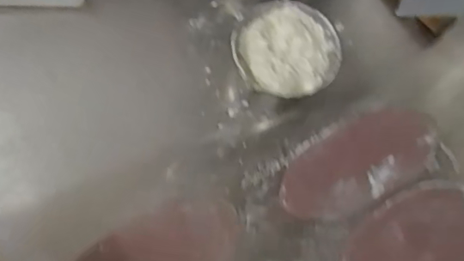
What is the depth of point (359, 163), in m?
0.52
